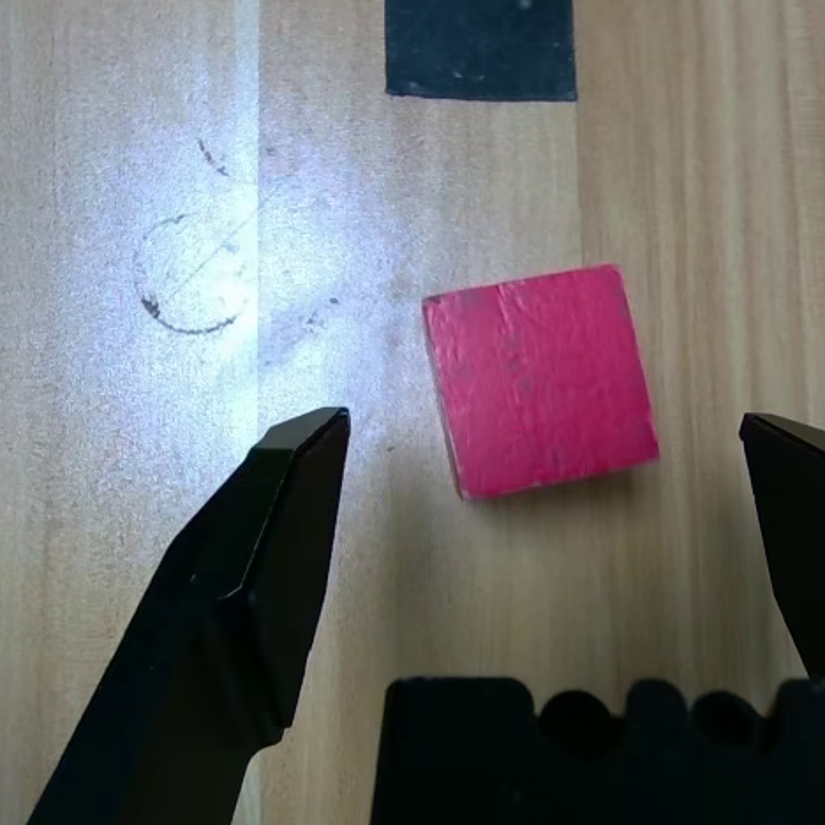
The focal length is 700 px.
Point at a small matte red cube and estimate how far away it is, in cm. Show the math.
Location: (538, 365)
Edge pixels: (521, 281), (560, 482)
Size in the image = sqrt((560 - 521)^2 + (482 - 281)^2) = 205 px
True size: about 4.0 cm
Depth = focal length * true size / size in the image = 700 * 4.0 / 205 = 13.7 cm
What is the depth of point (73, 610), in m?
0.156
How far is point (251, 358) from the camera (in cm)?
16.7
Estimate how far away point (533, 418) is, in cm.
13.6
